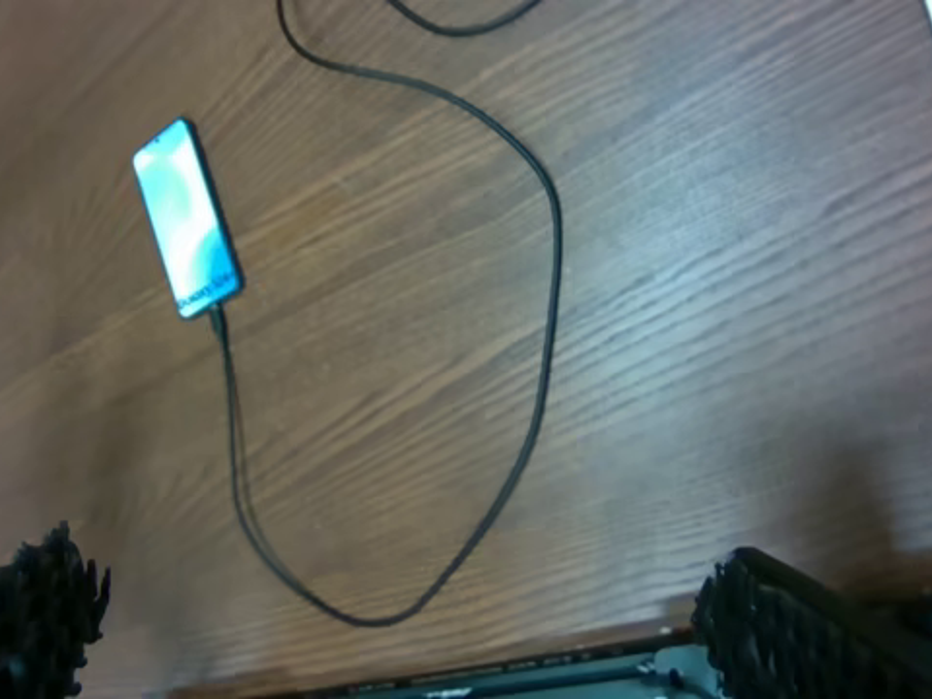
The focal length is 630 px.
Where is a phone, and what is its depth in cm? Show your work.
Position in the image: (169, 164)
Endpoints: (159, 133), (213, 305)
Size in pixels = √((213 − 159)² + (305 − 133)²) = 180 px
Actual size ≈ 15.9 cm
Depth = focal length × actual size / size in pixels = 630 × 15.9 / 180 = 55.6 cm
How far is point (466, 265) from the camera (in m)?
0.421
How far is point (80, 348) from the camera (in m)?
0.624
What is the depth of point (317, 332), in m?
0.483
